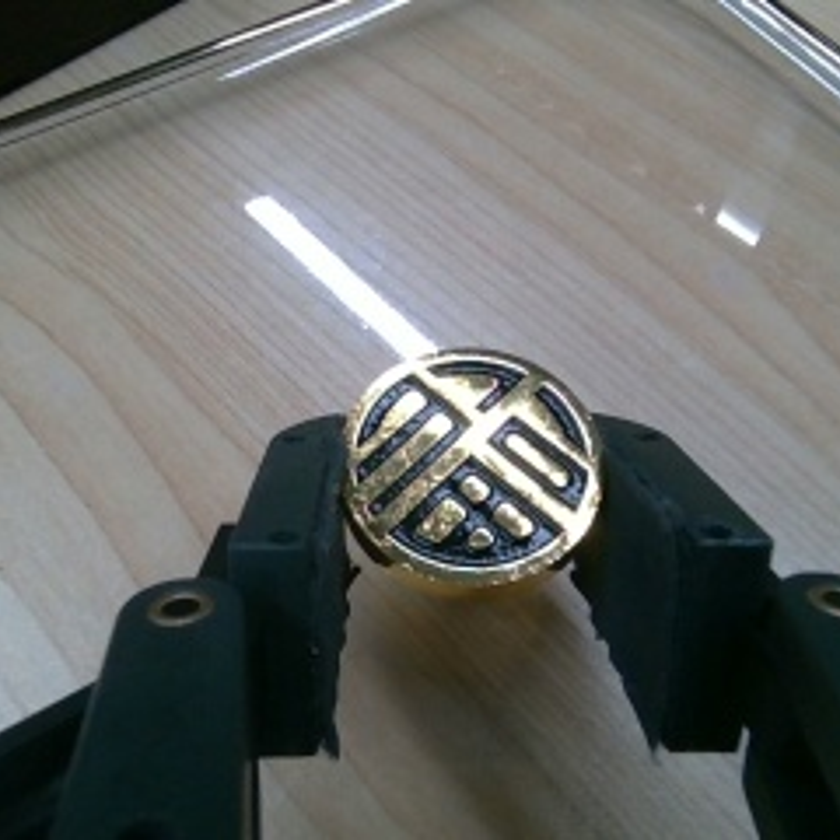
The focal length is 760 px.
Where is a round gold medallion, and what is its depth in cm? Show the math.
Position in the image: (467, 432)
Edge pixels: (472, 351), (472, 586)
Size in the image = 586 - 351 = 235 px
Actual size ≈ 3.0 cm
Distance = focal length * actual size / size in the image = 760 * 3.0 / 235 = 9.7 cm
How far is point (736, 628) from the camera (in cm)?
7.0
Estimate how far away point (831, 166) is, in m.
0.160
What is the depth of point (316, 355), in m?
0.142
